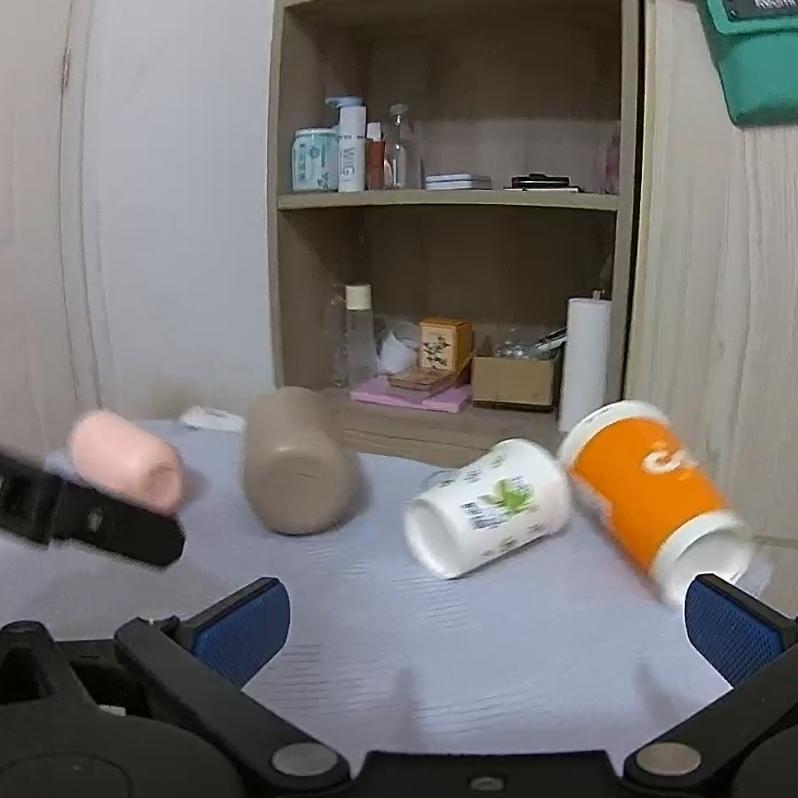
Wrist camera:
The pink cup at (130, 462) stays where it is. Does the white printed cup at (489, 507) need to be moved left or right to reach it? Answer: Left
Which horizontal direction does the orange paper cup at (650, 499) take toward the taupe cup at (299, 474) in this image, right or left? Answer: Left
Would a 0.03 m gap between the fingers be wide enough for the white printed cup at (489, 507)? Reply YES or NO. Answer: NO
